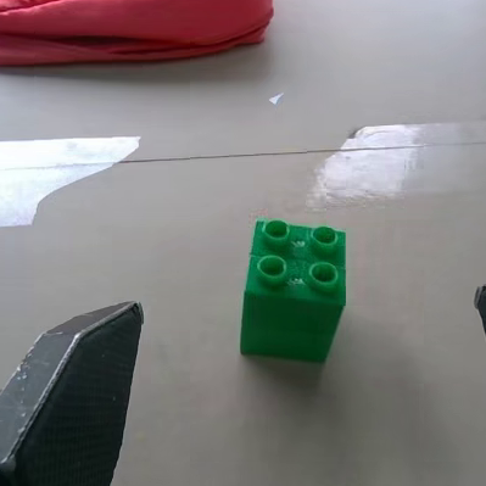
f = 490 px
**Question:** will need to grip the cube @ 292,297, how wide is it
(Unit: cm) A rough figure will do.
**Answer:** 3 cm

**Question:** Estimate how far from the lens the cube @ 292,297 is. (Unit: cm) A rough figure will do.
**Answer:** Estimated at 14 cm.

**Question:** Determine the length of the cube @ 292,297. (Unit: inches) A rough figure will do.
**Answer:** I'd guess 2 in.

